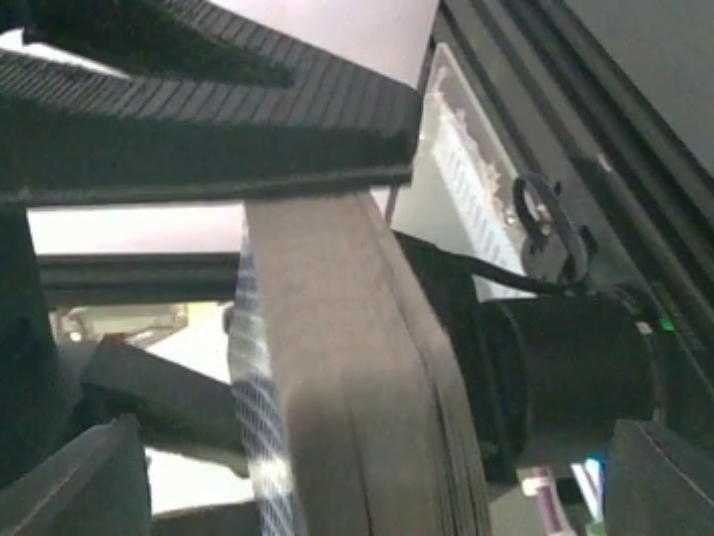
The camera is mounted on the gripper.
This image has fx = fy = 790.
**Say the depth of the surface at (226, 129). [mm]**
~80 mm

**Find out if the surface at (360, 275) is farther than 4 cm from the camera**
Yep

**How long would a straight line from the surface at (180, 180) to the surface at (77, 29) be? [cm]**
~4.1 cm

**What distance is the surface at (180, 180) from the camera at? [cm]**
~8.1 cm

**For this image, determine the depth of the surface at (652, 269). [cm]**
~30.7 cm

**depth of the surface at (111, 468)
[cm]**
~8.6 cm

